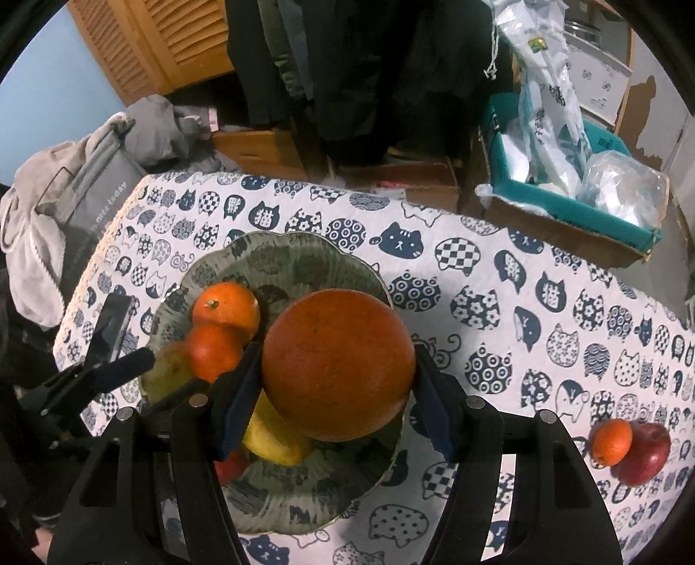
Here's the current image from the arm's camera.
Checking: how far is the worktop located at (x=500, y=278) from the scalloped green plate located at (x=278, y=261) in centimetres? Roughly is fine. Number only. 20
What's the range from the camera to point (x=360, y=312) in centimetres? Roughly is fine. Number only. 10
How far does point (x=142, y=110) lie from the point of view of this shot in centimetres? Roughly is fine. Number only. 48
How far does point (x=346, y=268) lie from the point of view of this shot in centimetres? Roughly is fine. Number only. 20
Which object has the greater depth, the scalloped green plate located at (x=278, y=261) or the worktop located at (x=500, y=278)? scalloped green plate
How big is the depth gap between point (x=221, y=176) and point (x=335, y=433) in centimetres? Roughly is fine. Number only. 23
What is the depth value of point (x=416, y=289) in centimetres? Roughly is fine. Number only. 20
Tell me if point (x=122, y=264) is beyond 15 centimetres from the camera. Yes
